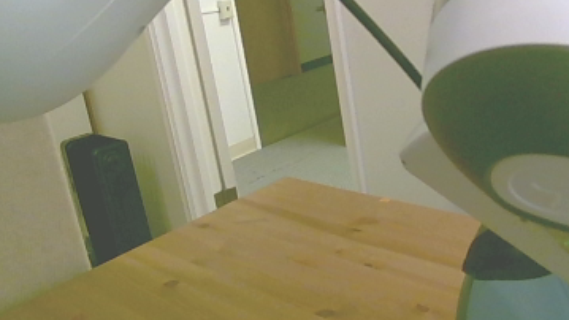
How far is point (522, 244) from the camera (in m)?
0.363
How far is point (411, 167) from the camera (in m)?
0.364
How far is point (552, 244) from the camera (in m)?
0.346
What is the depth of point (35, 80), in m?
0.224
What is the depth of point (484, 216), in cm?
36.2
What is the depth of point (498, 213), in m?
0.351
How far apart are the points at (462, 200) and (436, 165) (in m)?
0.030
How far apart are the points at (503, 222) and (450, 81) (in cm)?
19.5
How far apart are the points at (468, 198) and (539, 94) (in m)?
0.200
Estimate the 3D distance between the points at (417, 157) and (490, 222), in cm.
5.9
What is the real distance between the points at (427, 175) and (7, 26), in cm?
22.7
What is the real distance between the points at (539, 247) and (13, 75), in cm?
27.6
